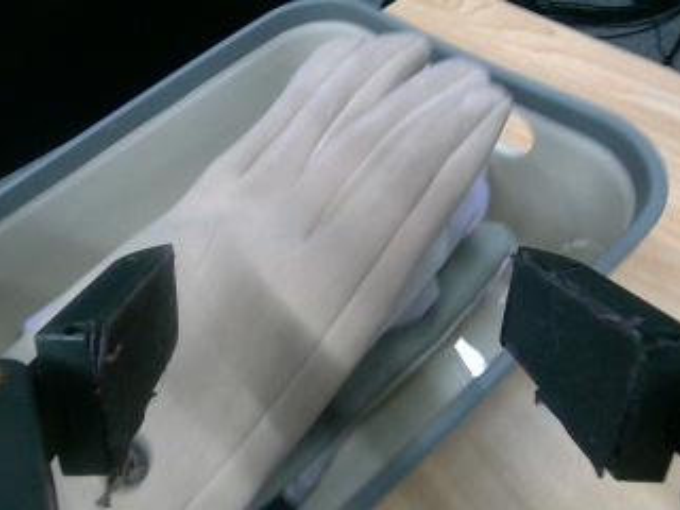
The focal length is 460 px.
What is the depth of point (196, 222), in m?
0.14
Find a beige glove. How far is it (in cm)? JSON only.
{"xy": [302, 228], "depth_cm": 13.6}
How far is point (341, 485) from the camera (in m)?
0.19
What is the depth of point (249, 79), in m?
0.24
